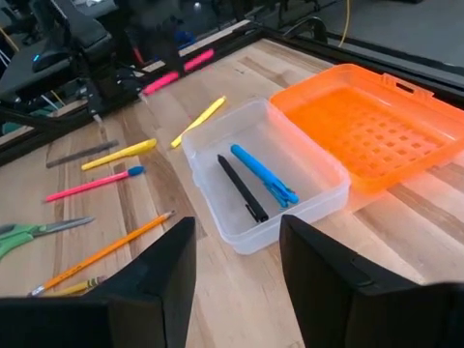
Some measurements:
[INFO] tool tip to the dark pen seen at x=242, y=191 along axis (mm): 233
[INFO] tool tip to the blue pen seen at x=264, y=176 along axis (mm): 233
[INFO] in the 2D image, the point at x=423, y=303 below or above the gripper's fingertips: below
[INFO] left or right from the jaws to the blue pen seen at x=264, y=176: right
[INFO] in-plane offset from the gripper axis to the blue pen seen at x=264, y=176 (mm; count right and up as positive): [54, -70]
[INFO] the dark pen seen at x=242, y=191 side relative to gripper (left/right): right
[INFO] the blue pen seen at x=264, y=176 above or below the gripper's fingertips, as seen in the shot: above
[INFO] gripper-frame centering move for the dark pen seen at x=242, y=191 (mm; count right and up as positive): [29, -89]
